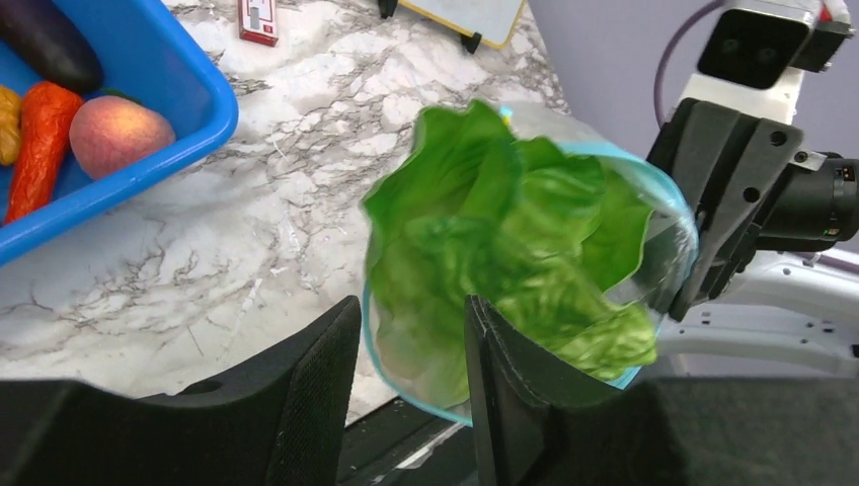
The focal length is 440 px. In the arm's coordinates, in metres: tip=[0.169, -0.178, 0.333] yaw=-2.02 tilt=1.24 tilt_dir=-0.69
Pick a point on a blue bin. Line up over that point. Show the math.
Blue bin: pixel (159, 68)
Going straight down, the gripper lands at: (227, 351)
Offset right in the image ≈ -0.092 m
Offset up in the image ≈ 0.211 m
Image right, in the arm's axes = (cos(yaw), sin(yaw)) = (cos(-2.02), sin(-2.02)) = (-0.434, -0.901)
Image up, in the arm's axes = (-sin(yaw), cos(yaw)) = (0.901, -0.434)
Move = offset right * image right + offset up * image up = -0.092 * (-0.434, -0.901) + 0.211 * (0.901, -0.434) = (0.230, -0.009) m
Goal = tip + move = (0.169, -0.178) + (0.230, -0.009) = (0.399, -0.187) m
Distance to move = sqrt(0.230^2 + (-0.009)^2) = 0.230 m
Lined up already (within 0.02 m)? 0.230 >= 0.02, so no
